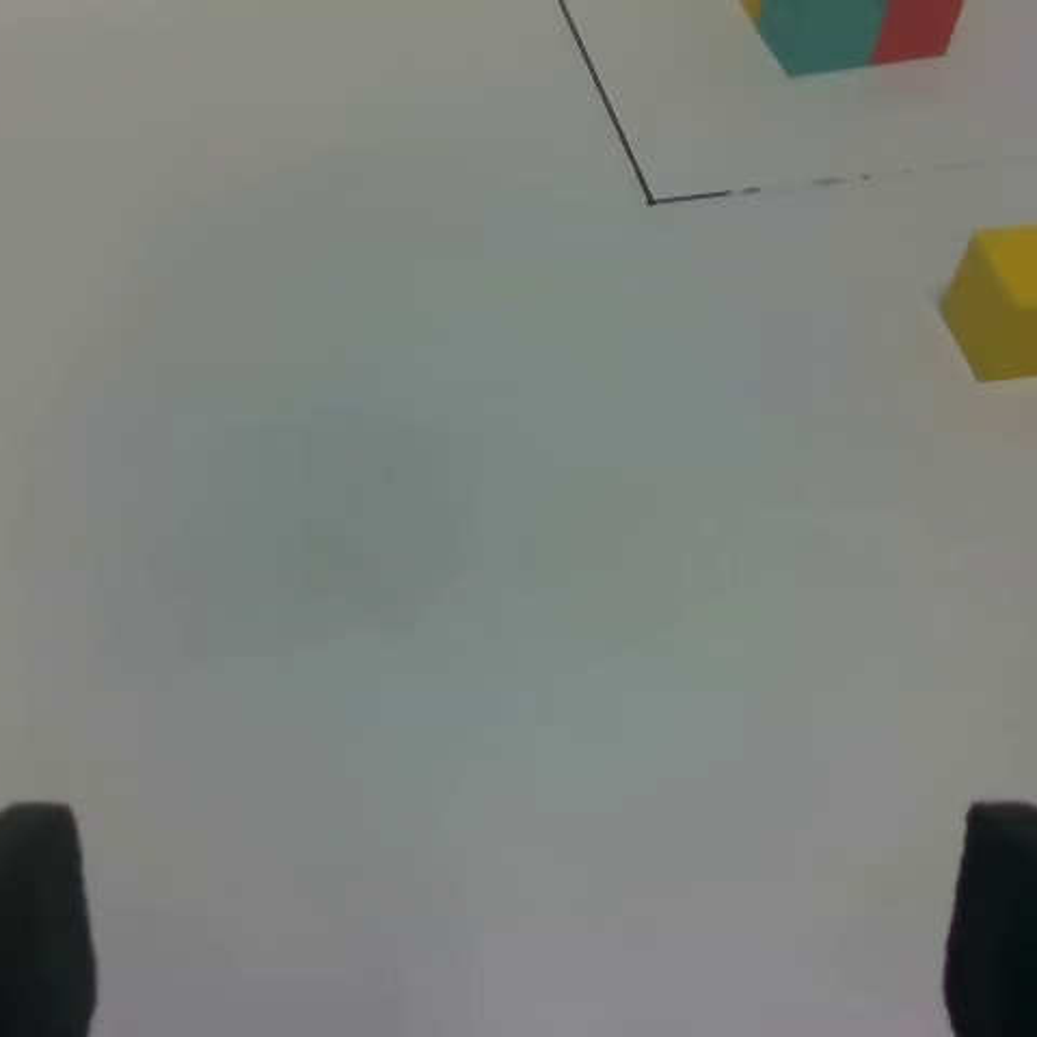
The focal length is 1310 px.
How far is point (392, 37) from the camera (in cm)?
59.5
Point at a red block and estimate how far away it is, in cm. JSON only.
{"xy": [927, 37], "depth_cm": 59.2}
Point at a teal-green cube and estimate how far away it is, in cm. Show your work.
Position in the image: (841, 42)
Edge pixels: (763, 37), (878, 37)
Size in the image = 878 - 763 = 115 px
Physical size ≈ 5.0 cm
Distance = focal length * physical size / size in the image = 1310 * 5.0 / 115 = 57.0 cm
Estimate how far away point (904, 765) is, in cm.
39.6
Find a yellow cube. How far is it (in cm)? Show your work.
Position in the image: (1029, 301)
Edge pixels: (1022, 228), (1035, 375)
Size in the image = sqrt((1035 - 1022)^2 + (375 - 228)^2) = 148 px
Physical size ≈ 5.3 cm
Distance = focal length * physical size / size in the image = 1310 * 5.3 / 148 = 46.9 cm
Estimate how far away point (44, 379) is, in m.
0.470
